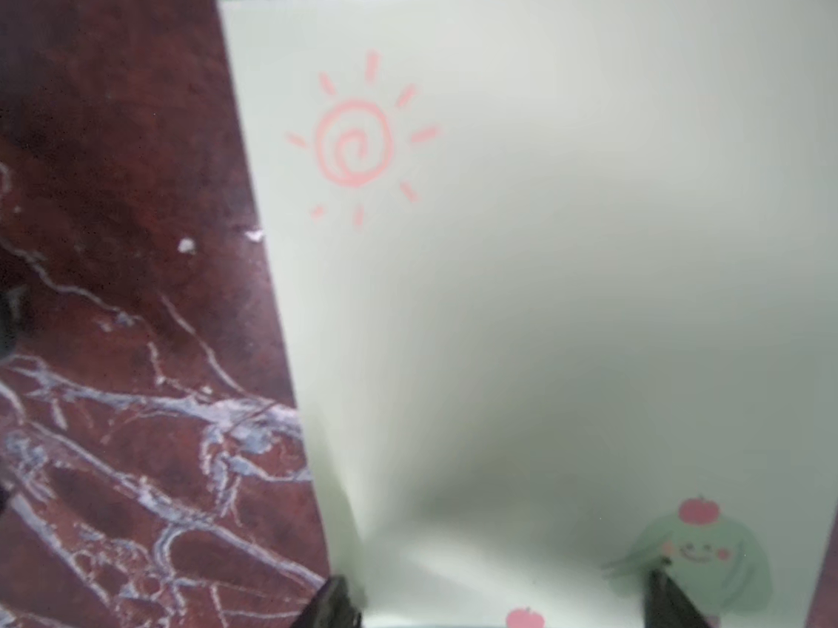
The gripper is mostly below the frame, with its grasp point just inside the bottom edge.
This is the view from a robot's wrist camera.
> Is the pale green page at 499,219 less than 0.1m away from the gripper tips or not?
yes
